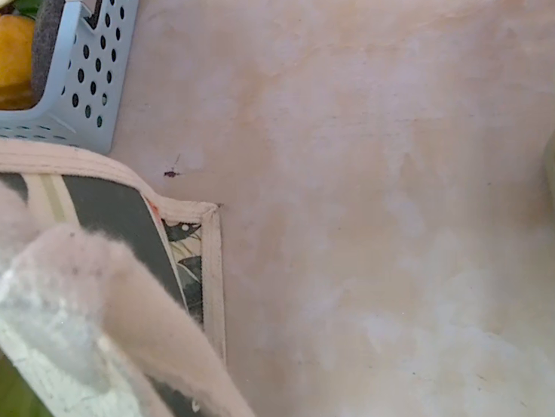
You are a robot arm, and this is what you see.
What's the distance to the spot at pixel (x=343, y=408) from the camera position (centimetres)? It's 26.6 cm away.
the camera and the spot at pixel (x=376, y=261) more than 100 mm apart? Yes
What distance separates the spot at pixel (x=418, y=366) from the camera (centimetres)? Close to 26.5 cm.
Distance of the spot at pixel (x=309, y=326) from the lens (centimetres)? Around 27.9 cm.
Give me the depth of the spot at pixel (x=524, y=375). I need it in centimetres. About 25.6 cm.
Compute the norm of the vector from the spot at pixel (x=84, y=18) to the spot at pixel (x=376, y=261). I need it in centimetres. It comes to 21.2 cm.
